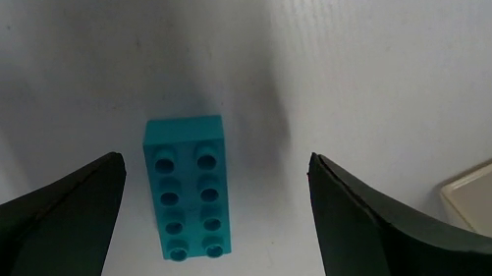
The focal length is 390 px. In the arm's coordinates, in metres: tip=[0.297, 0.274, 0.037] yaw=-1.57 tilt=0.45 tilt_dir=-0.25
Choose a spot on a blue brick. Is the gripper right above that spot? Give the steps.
Blue brick: at (189, 189)
Where the gripper would land: (215, 161)
Offset right in the image ≈ -0.011 m
Offset up in the image ≈ -0.014 m
Image right, in the arm's axes = (cos(yaw), sin(yaw)) = (cos(-1.57), sin(-1.57)) = (0.001, -1.000)
Image up, in the arm's axes = (-sin(yaw), cos(yaw)) = (1.000, 0.001)
Move = offset right × image right + offset up × image up = -0.011 × (0.001, -1.000) + (-0.014) × (1.000, 0.001) = (-0.014, 0.011) m
Target = tip + move = (0.297, 0.274) + (-0.014, 0.011) = (0.283, 0.285) m
Length of the move = √((-0.014)² + 0.011²) = 0.018 m
Lined up (within 0.02 m)? 0.018 < 0.02, so yes
